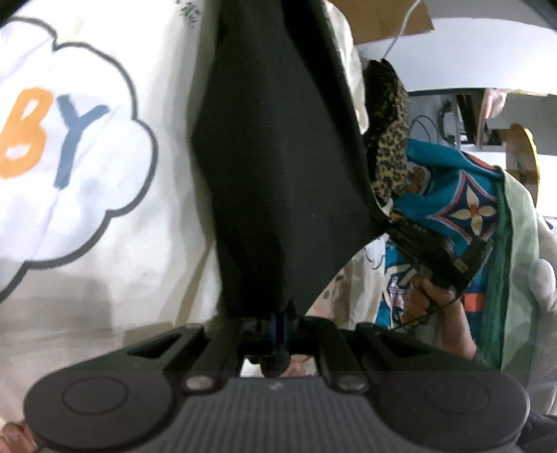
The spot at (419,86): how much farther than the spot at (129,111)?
0.428 metres
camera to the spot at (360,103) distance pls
0.403 metres
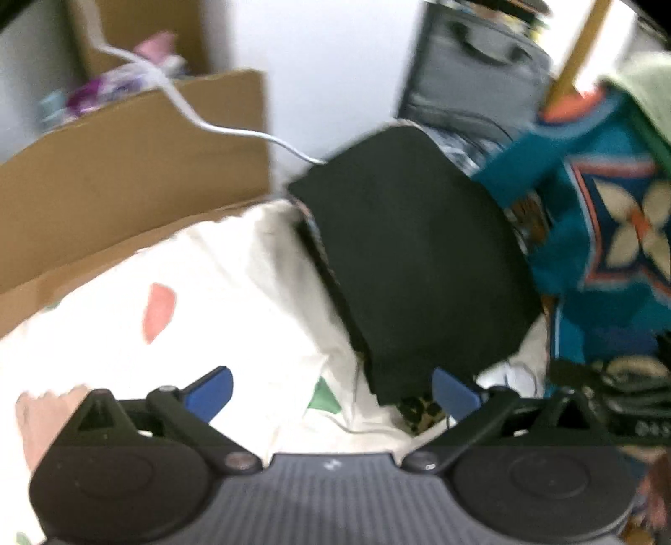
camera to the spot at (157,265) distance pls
0.366 metres
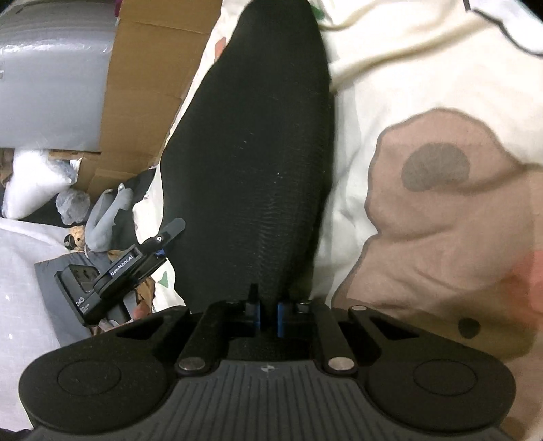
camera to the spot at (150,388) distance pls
0.044 metres
